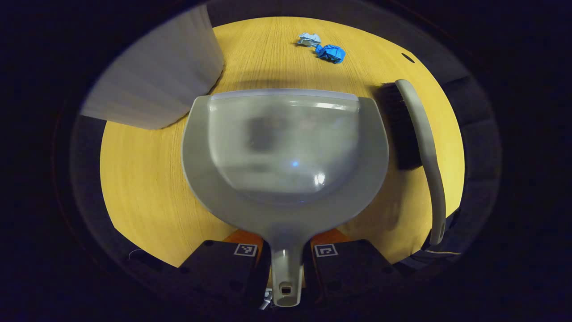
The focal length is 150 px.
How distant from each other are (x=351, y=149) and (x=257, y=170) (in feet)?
0.347

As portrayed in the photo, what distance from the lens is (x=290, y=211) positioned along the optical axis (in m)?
0.125

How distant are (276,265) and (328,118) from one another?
0.168 m

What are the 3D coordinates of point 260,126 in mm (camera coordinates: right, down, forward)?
(-27, -45, 146)

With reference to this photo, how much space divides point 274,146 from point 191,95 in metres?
0.125

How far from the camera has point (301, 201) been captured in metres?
0.141

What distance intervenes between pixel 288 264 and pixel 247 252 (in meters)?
0.041

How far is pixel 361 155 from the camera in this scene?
0.468 feet

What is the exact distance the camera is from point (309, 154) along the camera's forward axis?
0.148m

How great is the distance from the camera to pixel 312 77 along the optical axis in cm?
16.2

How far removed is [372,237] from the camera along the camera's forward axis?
146 mm

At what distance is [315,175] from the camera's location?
147mm

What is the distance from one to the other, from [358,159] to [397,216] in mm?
126

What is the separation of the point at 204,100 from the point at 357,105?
0.180 metres

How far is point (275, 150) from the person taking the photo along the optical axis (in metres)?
0.148

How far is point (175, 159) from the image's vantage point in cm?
14.9

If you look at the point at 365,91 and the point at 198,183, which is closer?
the point at 198,183

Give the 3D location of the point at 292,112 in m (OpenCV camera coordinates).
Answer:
(0.007, -0.063, 0.144)

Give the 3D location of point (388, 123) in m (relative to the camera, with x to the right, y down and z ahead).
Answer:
(0.148, -0.066, 0.161)
